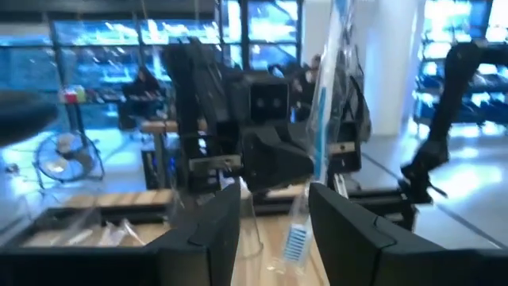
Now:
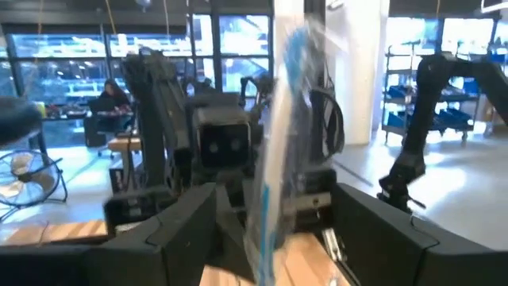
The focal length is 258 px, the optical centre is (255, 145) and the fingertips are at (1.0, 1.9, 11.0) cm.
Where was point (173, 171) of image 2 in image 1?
[213, 141]
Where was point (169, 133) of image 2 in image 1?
[209, 110]
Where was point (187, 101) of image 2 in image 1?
[225, 79]
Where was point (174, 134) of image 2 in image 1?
[213, 111]
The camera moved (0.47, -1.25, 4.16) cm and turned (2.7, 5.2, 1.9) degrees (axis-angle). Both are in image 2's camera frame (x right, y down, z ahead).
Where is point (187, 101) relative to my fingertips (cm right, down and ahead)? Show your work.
Same point in image 1: (225, 79)
Lens distortion: small, but the shift is too small to rely on once the turn is undone
Estimated depth ≈ 27.4 cm
Right of the camera = (x − centre x) × depth / focal length = (187 − 255) × 27.4 / 258 = -7.2 cm
Down from the camera = (y − centre y) × depth / focal length = (101 − 145) × 27.4 / 258 = -4.7 cm
Offset = (right, down, depth) − fingertips = (-7.2, -4.7, 27.4) − (1.0, 1.9, 11.0) = (-8.2, -6.6, 16.4) cm
Between the fingers? no
